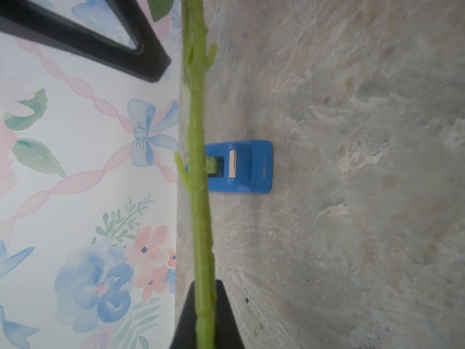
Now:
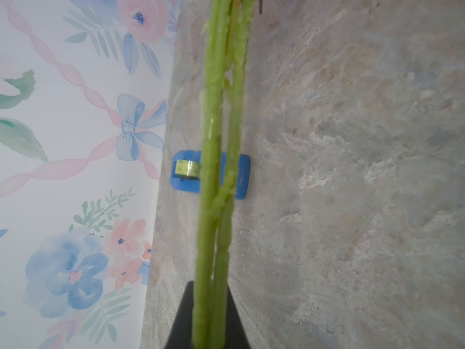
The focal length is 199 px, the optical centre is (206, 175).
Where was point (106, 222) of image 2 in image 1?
[128, 231]
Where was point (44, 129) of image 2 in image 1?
[59, 144]
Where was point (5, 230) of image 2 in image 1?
[32, 248]
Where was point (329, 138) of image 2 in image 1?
[378, 98]
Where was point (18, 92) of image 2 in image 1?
[32, 112]
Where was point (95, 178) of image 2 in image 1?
[113, 187]
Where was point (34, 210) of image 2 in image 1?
[57, 226]
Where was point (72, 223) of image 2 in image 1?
[94, 236]
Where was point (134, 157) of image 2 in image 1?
[149, 162]
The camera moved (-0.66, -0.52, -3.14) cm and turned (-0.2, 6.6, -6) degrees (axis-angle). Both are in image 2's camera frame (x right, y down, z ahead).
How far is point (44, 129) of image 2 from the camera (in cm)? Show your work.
Same point in image 1: (59, 144)
Lens distortion: small
With the camera's turn undone = (59, 144) rotated by (0.2, -6.6, 6) degrees = (25, 122)
Parallax in x = 25 − 44 = -19 px
Pixels from centre = 25 − 206 = -181 px
Depth = (focal length × move right − pixels from centre × move ahead) / parallax = (199 × (-0.66) − (-181) × (-3.14)) / (-19) = (-131.34 − 568.34) / (-19) = -699.68 / (-19) = 36.8 cm
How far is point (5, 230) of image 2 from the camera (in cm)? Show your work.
Same point in image 1: (32, 248)
Lens distortion: small, but non-square pixels can throw off triangulation
Depth by eye ≈ 33.4 cm
